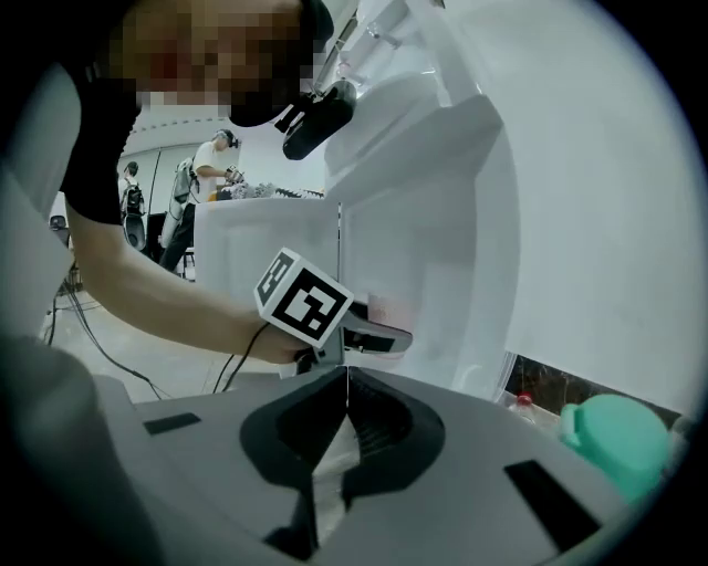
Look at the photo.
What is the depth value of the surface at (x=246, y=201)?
28.4 centimetres.
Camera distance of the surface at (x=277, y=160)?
230.1 centimetres.
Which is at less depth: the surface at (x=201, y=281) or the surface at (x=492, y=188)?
The surface at (x=492, y=188).
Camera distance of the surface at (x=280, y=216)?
30.1 centimetres.
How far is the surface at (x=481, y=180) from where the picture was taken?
10.4 centimetres.
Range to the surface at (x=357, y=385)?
9.0 centimetres.
